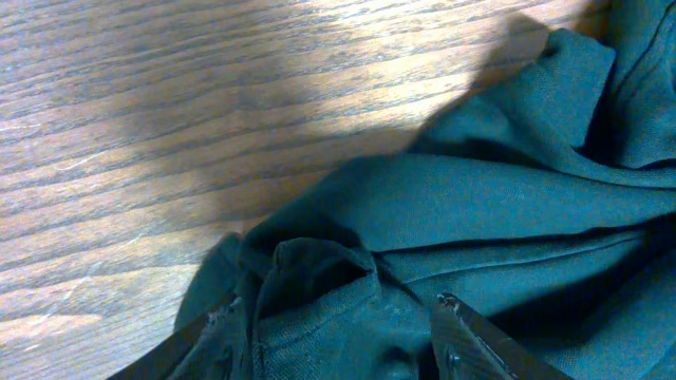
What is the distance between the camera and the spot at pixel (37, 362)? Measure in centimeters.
The depth is 15.2 centimetres.
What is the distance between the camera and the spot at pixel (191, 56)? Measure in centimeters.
The depth is 15.5 centimetres.
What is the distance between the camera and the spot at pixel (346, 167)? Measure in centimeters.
The depth is 15.4 centimetres.
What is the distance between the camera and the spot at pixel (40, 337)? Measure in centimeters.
The depth is 15.2 centimetres.
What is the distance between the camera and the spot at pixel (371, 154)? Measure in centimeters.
The depth is 17.0 centimetres.
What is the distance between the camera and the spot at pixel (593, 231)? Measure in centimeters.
The depth is 16.7 centimetres.
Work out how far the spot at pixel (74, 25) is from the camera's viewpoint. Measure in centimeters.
Approximately 14.8 centimetres.
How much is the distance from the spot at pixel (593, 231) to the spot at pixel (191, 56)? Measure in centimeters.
20.9 centimetres or so.
